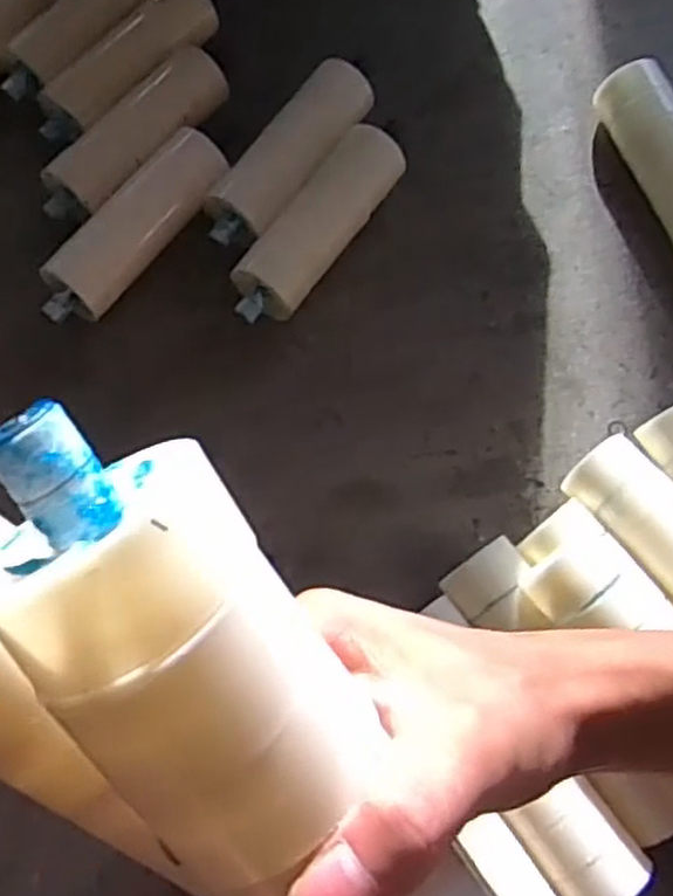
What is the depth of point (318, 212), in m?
0.695
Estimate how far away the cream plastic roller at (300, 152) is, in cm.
73.0
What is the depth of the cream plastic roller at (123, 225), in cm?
70.6
